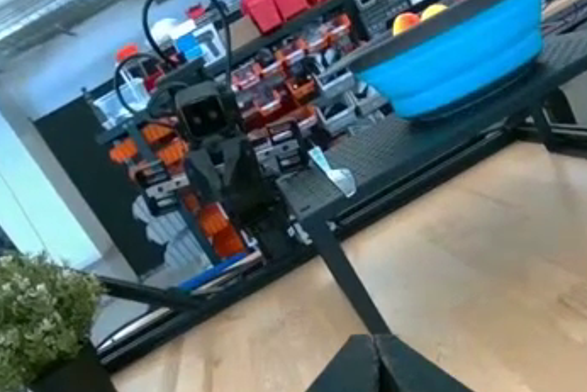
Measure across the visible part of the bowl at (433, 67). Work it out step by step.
Actual size: about 14.6 cm
Opposite edges: (384, 94), (542, 6)
Apparent size = sqrt((542 - 384)^2 + (94 - 6)^2) = 181 px
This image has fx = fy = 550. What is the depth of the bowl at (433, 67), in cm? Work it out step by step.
Depth = focal length * actual size / apparent size = 550 * 14.6 / 181 = 44.4 cm
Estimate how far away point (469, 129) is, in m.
0.426
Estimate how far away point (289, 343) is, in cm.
57.1
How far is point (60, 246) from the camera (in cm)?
482.1
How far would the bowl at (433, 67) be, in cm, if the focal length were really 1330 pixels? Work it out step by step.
Depth = focal length * actual size / apparent size = 1330 * 14.6 / 181 = 107.3 cm
